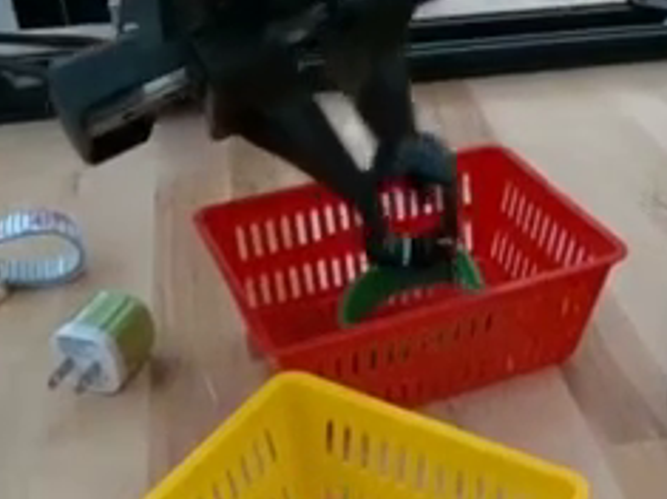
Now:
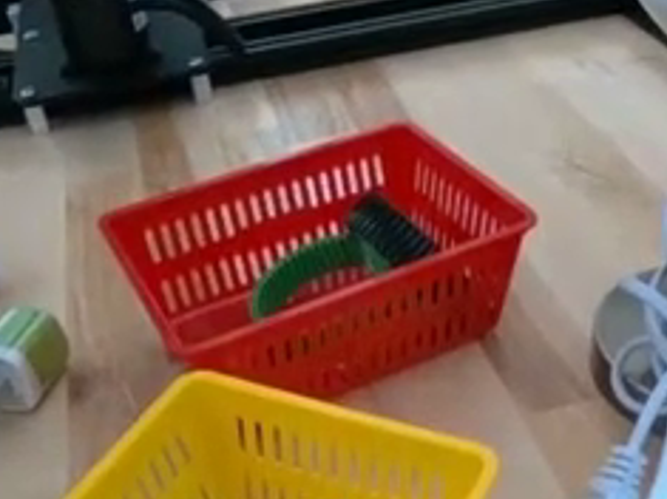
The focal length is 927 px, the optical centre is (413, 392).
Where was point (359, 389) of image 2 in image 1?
[437, 404]
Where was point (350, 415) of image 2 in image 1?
[440, 429]
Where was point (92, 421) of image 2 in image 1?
[172, 409]
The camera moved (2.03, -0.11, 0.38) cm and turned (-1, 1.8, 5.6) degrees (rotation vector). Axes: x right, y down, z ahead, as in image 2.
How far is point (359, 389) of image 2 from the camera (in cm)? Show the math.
In image 1: (437, 404)
Lens distortion: small
Corrected for the turn = (437, 404) rotated by (1, -1.8, -5.6) degrees = (408, 387)
Disparity in x = 408 - 359 = 49 px
Pixels from centre = 408 - 413 = -5 px
Depth = (focal length * move right - pixels from centre * move ahead) / disparity = (927 * 2.03 - (-5) * 0.38) / 49 = (1881.81 - (-1.9)) / 49 = 1883.71 / 49 = 38.4 cm
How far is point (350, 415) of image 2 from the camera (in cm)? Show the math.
In image 1: (440, 429)
Lens distortion: small
Corrected for the turn = (440, 429) rotated by (1, -1.8, -5.6) degrees = (414, 411)
Disparity in x = 414 - 350 = 64 px
Pixels from centre = 414 - 413 = 1 px
Depth = (focal length * move right - pixels from centre * move ahead) / disparity = (927 * 2.03 - 1 * 0.38) / 64 = (1881.81 - 0.38) / 64 = 1881.43 / 64 = 29.4 cm
